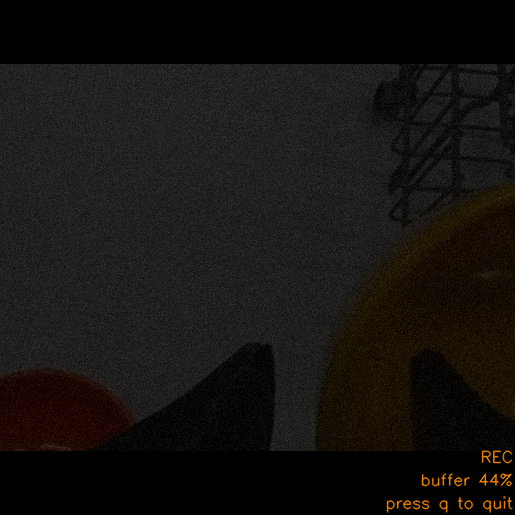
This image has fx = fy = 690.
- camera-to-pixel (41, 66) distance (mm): 537
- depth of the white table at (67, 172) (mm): 510
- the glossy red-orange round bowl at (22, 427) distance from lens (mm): 416
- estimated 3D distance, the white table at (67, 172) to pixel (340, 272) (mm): 206
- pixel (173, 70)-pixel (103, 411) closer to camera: pixel (103, 411)
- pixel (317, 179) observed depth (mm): 543
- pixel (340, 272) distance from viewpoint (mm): 517
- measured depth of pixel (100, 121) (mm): 529
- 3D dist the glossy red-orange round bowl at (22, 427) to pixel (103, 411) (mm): 47
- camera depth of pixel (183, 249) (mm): 503
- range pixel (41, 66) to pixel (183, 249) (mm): 173
